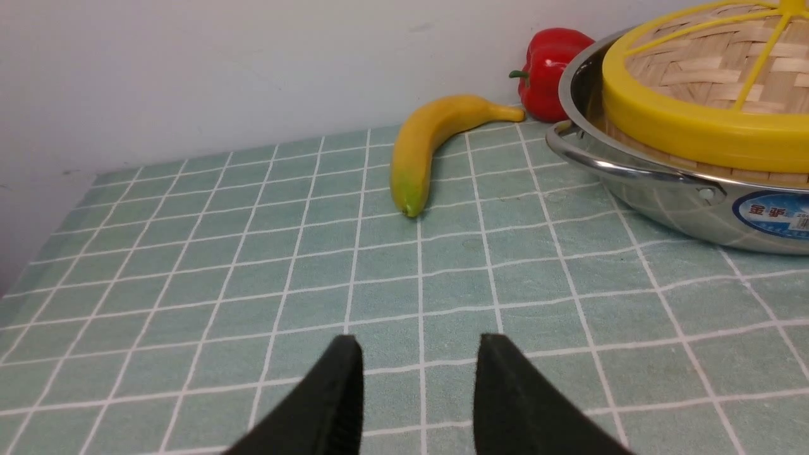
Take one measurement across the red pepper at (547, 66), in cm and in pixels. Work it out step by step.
Physical span ≈ 7.7 cm
Opposite edges: (531, 114), (562, 27)
Apparent span = sqrt((562 - 531)^2 + (114 - 27)^2) = 92 px
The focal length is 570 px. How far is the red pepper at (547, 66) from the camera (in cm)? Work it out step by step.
Depth = focal length * physical span / apparent span = 570 * 7.7 / 92 = 47.7 cm
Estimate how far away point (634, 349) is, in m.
0.303
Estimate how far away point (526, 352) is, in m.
0.312
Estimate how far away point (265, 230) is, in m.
0.443
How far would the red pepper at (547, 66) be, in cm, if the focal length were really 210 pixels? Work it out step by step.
Depth = focal length * physical span / apparent span = 210 * 7.7 / 92 = 17.6 cm
